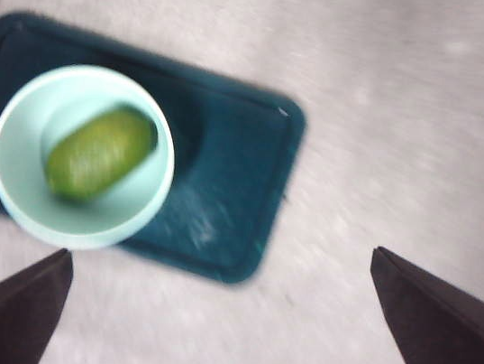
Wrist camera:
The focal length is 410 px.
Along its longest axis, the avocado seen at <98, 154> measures 8.7 centimetres.
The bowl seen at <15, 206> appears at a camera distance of 27.4 centimetres.
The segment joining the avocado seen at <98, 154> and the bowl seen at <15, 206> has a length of 6.4 centimetres.
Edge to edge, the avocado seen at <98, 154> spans 4.5 centimetres.
